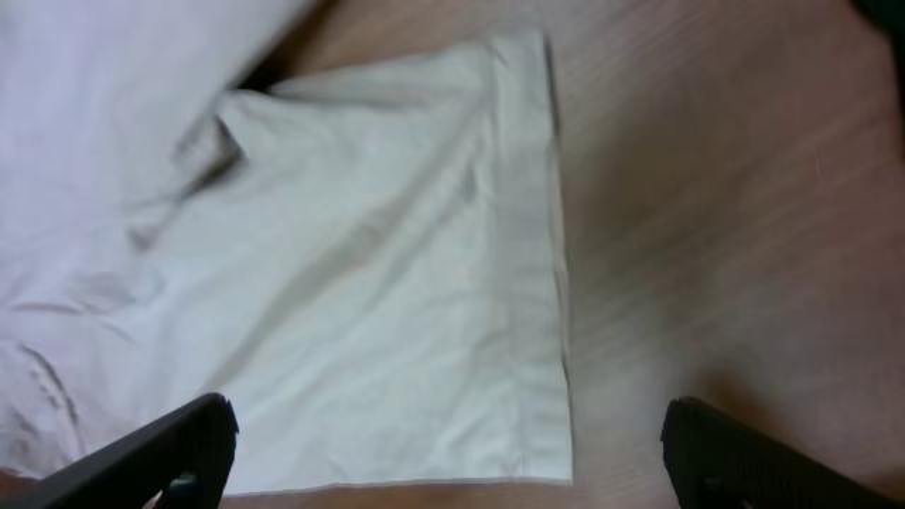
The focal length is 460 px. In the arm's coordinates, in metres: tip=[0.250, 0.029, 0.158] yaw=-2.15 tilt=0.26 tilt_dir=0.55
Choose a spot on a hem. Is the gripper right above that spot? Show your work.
Hem: at (530, 255)
Spot straight below the gripper: (522, 222)
Offset right in the image: about 0.005 m
Offset up in the image: about -0.019 m
Image right, in the arm's axes = (cos(yaw), sin(yaw)) = (cos(-2.15), sin(-2.15)) = (-0.547, -0.837)
Image up, in the arm's axes = (-sin(yaw), cos(yaw)) = (0.837, -0.547)
Move = offset right * image right + offset up * image up = 0.005 * (-0.547, -0.837) + (-0.019) * (0.837, -0.547) = (-0.019, 0.006) m
Target = tip + move = (0.250, 0.029) + (-0.019, 0.006) = (0.231, 0.035) m
Distance to move = sqrt((-0.019)^2 + 0.006^2) = 0.01992 m
Lined up (within 0.02 m)? 0.01992 < 0.02, so yes
